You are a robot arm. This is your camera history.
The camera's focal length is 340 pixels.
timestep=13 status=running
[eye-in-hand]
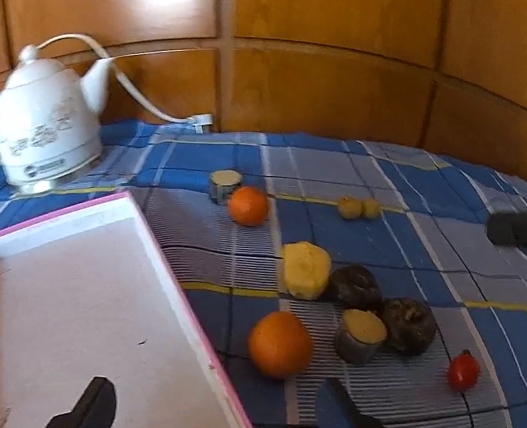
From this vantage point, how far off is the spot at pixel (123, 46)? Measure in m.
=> 0.492
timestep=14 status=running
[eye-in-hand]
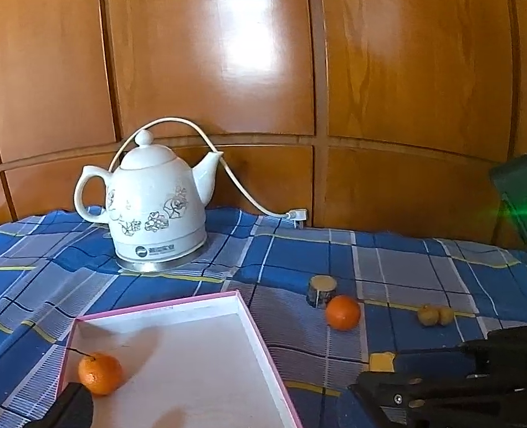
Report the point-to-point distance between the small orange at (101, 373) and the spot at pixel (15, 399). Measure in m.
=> 0.111
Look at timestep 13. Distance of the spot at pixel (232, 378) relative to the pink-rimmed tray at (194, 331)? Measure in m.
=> 0.039
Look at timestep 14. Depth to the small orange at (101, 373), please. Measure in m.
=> 0.244
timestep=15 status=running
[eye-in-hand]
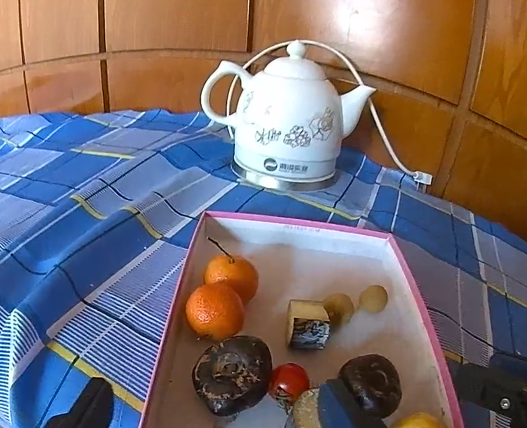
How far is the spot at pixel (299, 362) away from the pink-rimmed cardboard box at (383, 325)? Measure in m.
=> 0.085
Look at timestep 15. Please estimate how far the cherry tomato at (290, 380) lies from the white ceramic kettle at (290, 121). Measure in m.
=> 0.313
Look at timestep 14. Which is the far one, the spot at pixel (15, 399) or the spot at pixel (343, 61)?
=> spot at pixel (343, 61)
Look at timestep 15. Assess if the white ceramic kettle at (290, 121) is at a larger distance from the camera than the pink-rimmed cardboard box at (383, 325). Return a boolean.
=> true
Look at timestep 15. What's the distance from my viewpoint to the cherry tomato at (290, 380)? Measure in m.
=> 0.177
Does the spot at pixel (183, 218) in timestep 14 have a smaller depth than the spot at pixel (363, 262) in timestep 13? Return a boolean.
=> false
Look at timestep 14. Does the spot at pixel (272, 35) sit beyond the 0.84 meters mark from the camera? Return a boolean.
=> false
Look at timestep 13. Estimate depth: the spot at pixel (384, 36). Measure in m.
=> 0.512
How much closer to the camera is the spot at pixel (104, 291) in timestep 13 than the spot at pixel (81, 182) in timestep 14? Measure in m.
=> 0.227
